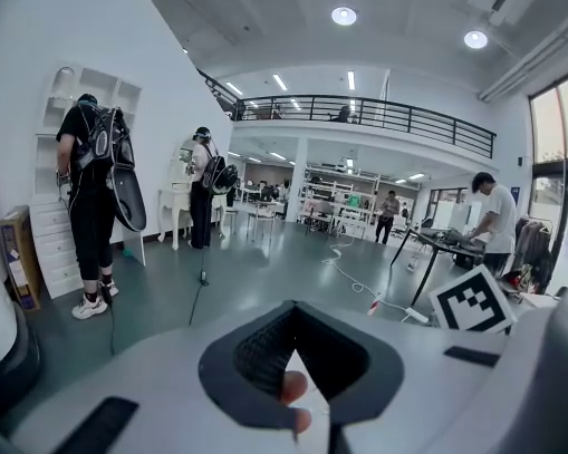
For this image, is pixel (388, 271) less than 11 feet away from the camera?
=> yes
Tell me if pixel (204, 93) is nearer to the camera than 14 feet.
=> yes
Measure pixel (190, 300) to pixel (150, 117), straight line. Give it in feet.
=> 7.3 feet
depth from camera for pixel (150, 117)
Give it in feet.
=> 5.2 feet
